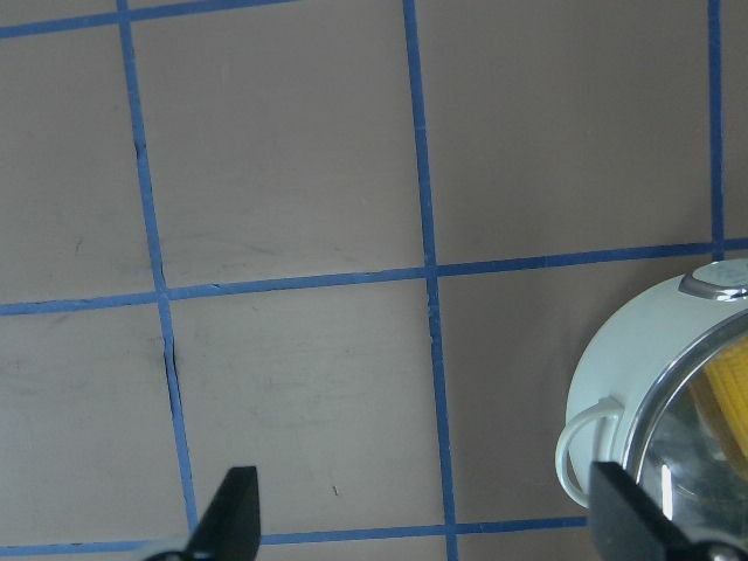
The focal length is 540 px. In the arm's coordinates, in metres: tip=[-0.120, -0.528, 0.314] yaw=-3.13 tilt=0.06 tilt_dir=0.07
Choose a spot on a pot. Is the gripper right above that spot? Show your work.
Pot: pixel (618, 385)
Spot straight below the gripper: (414, 308)
Gap right in the picture ≈ 0.139 m
Gap up in the picture ≈ -0.037 m
Picture right, in the arm's axes = (cos(yaw), sin(yaw)) = (cos(-3.13), sin(-3.13)) = (-1.000, -0.012)
Picture up, in the arm's axes = (-sin(yaw), cos(yaw)) = (0.012, -1.000)
Move = gap right * picture right + gap up * picture up = 0.139 * (-1.000, -0.012) + (-0.037) * (0.012, -1.000) = (-0.139, 0.035) m
Target = tip + move = (-0.120, -0.528) + (-0.139, 0.035) = (-0.259, -0.493) m
Length of the move = sqrt((-0.139)^2 + 0.035^2) = 0.143 m
Lined up (within 0.02 m)? 0.143 >= 0.02, so no
